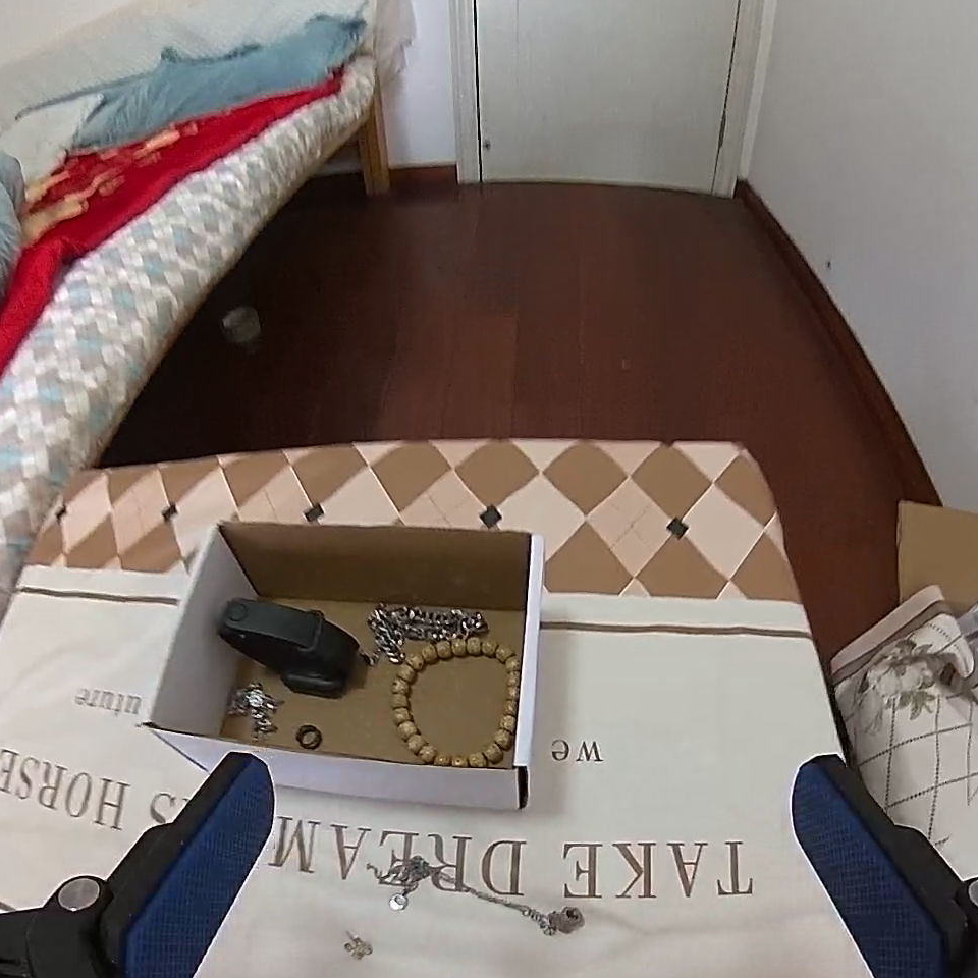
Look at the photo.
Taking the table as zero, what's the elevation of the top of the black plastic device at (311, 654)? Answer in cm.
Approx. 5.5 cm
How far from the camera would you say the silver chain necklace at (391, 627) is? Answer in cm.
Approx. 35.6 cm
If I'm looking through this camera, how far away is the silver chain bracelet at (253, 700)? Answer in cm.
Approx. 32.7 cm
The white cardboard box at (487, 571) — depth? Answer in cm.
Approx. 33.6 cm
